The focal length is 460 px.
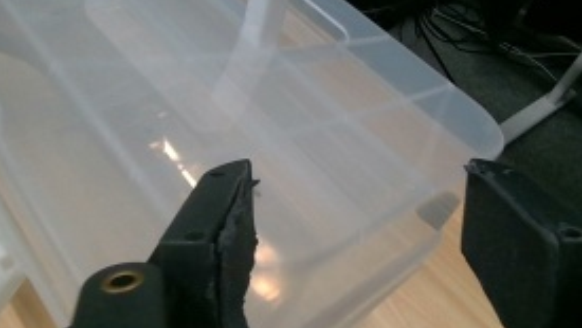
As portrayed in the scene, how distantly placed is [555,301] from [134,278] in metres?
0.065

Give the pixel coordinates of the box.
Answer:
(85, 98)

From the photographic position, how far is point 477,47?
172.9cm

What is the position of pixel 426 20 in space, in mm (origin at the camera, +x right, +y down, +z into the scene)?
(543, -575, 1797)

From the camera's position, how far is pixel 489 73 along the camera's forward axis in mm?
1637

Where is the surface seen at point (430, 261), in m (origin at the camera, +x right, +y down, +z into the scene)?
(0.116, 0.080, 0.373)

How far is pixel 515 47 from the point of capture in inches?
68.26

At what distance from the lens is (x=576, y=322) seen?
0.232 ft

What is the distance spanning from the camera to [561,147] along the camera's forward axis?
56.86 inches

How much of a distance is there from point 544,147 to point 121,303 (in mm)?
1612

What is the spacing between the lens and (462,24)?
181.3 cm

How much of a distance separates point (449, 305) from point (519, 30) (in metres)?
1.796

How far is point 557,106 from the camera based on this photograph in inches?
60.43

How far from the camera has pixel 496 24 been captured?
5.387 feet
